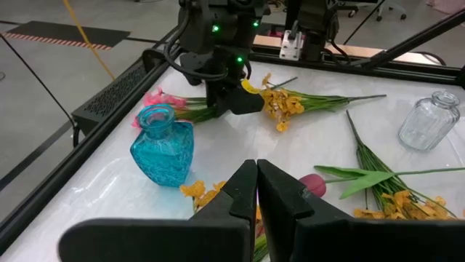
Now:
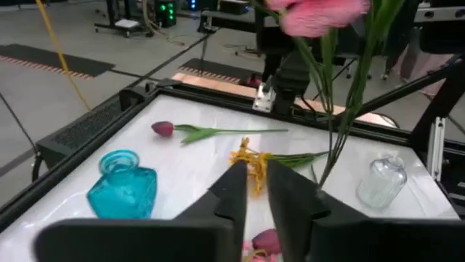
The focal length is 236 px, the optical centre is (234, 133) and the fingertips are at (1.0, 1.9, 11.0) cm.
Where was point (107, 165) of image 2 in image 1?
[145, 120]
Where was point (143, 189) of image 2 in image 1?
[182, 142]
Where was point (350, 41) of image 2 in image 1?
out of view
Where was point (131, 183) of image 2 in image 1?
[169, 136]
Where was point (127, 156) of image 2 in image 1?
[163, 110]
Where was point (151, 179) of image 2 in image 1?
[188, 132]
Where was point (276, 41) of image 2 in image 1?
out of view
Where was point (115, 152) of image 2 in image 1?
[151, 107]
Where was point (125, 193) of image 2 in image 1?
[165, 145]
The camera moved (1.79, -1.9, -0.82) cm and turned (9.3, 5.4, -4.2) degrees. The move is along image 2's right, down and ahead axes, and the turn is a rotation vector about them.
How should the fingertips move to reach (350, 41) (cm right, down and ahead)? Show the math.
Match in image 1: out of view, so can't triangulate
Depth ≈ 16.5 cm
Right of the camera = (x - centre x) × depth / focal length = (350 - 234) × 16.5 / 236 = 8.1 cm
Down from the camera = (y - centre y) × depth / focal length = (41 - 133) × 16.5 / 236 = -6.4 cm
From the fingertips = (right, down, depth) - fingertips = (8.1, -6.4, 16.5) - (1.0, 1.9, 11.0) = (7.1, -8.3, 5.5) cm
Between the fingers? no
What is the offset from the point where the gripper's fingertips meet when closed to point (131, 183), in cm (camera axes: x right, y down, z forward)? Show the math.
Match in image 1: (169, 136)
Lens distortion: small, but there's too little parallax to triangulate reliably
Depth ≈ 29.8 cm
Right of the camera = (x - centre x) × depth / focal length = (131 - 234) × 29.8 / 236 = -13.0 cm
Down from the camera = (y - centre y) × depth / focal length = (183 - 133) × 29.8 / 236 = 6.3 cm
From the fingertips = (right, down, depth) - fingertips = (-13.0, 6.3, 29.8) - (1.0, 1.9, 11.0) = (-14.0, 4.4, 18.8) cm
Between the fingers? no
